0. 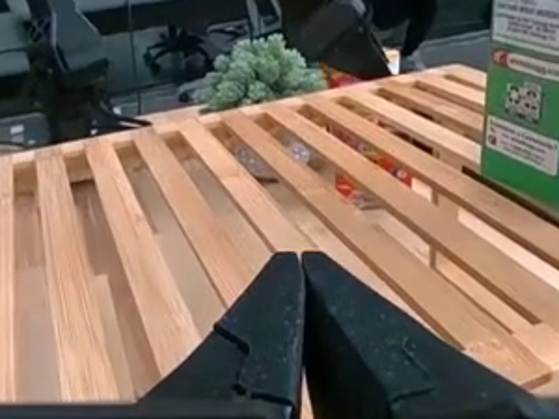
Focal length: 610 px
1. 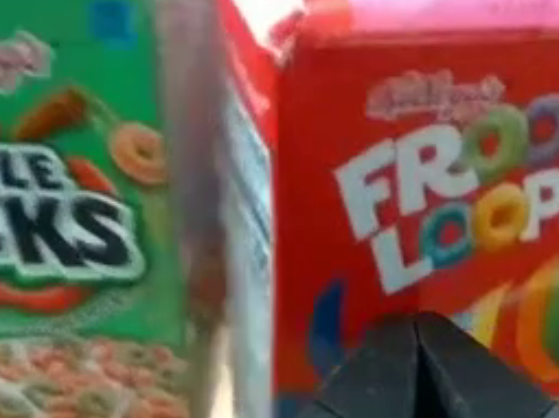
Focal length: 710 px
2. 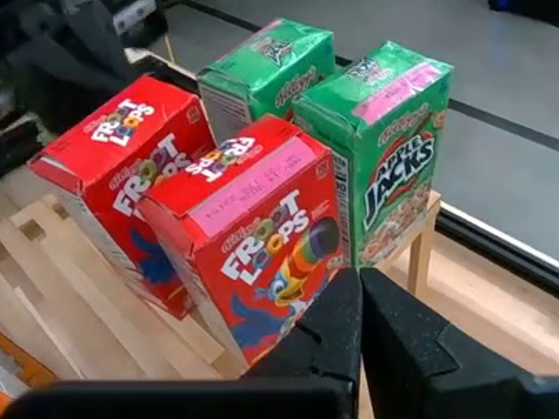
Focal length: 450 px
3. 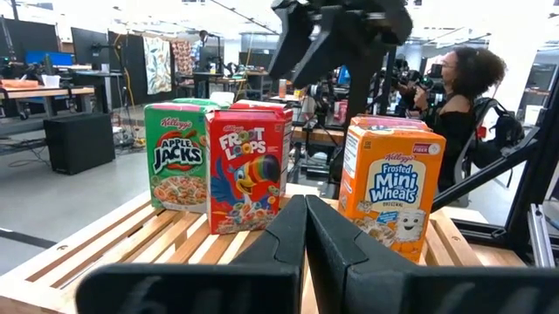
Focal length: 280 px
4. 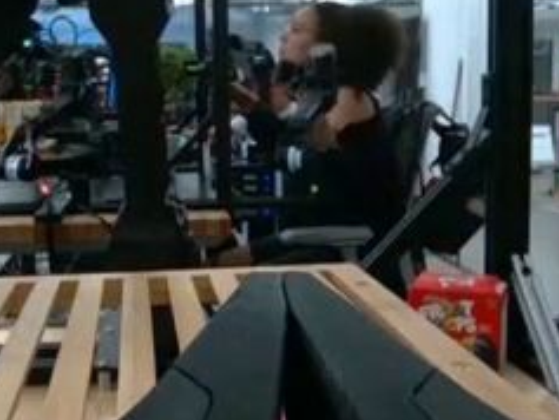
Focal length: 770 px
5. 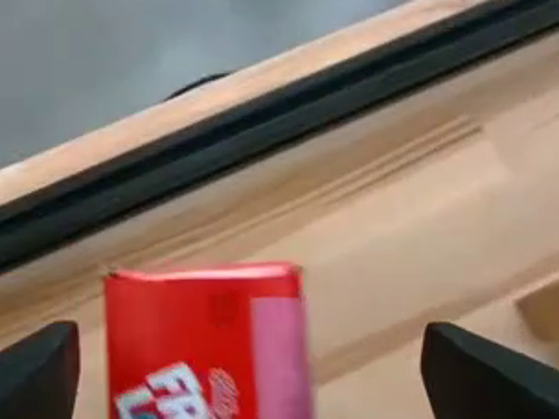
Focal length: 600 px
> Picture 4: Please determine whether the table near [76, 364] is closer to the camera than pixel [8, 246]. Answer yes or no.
Yes.
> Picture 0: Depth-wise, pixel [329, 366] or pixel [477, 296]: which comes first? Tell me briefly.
Pixel [329, 366] is closest.
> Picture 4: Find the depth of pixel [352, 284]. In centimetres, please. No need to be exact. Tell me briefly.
It's roughly 46 centimeters from the lens.
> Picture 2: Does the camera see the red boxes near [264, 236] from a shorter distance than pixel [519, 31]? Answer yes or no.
Yes.
